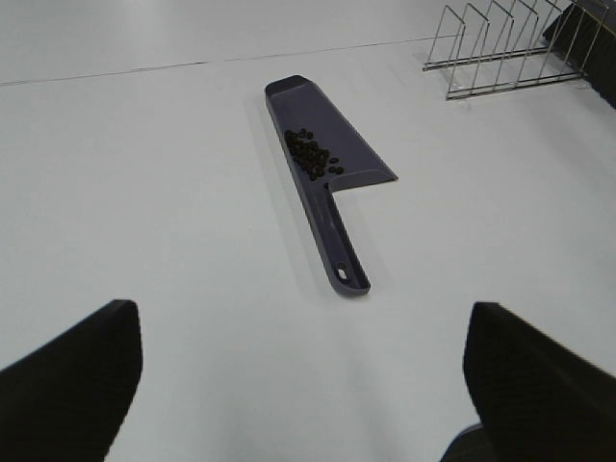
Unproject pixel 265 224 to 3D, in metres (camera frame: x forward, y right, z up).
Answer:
(0.460, -0.040, -0.014)

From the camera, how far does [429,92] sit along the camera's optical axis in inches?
23.71

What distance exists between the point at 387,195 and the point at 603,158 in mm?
250

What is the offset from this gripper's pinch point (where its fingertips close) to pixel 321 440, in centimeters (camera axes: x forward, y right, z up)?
(21.4, 1.1, -12.9)

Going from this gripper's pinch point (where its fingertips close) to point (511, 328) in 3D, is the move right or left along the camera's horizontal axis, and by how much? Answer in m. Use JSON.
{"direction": "right", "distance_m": 0.044}

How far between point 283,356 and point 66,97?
1.392ft

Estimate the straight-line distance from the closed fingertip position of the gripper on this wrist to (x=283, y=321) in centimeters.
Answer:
27.9

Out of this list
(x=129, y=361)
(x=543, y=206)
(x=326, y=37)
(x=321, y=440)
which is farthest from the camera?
(x=326, y=37)

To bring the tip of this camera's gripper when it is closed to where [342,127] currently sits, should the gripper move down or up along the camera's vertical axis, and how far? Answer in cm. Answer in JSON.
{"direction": "up", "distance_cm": 12.6}

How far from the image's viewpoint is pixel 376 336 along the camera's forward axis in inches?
15.20

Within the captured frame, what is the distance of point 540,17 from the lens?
0.730 meters

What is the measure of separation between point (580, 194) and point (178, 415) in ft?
1.422

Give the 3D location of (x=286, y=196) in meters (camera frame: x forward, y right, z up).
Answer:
(0.484, -0.020, 0.013)

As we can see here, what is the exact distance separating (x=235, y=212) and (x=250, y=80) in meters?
0.223

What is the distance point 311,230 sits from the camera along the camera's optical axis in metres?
0.457

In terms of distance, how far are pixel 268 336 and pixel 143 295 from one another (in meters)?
0.114

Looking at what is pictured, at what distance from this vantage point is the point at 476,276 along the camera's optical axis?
1.397ft

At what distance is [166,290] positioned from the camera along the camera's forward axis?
410mm

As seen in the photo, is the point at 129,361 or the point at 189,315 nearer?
the point at 129,361

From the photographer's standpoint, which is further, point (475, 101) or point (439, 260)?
point (475, 101)

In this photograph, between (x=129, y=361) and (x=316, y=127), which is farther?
(x=316, y=127)

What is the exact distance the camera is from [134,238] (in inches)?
17.59

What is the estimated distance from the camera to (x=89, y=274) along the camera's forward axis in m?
0.420

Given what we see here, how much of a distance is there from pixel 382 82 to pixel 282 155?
18.7 centimetres

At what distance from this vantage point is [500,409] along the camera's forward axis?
4.08 inches

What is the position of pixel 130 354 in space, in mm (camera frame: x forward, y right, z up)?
(111, -41, -34)

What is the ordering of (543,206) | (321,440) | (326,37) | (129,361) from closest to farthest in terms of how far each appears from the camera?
(129,361) → (321,440) → (543,206) → (326,37)
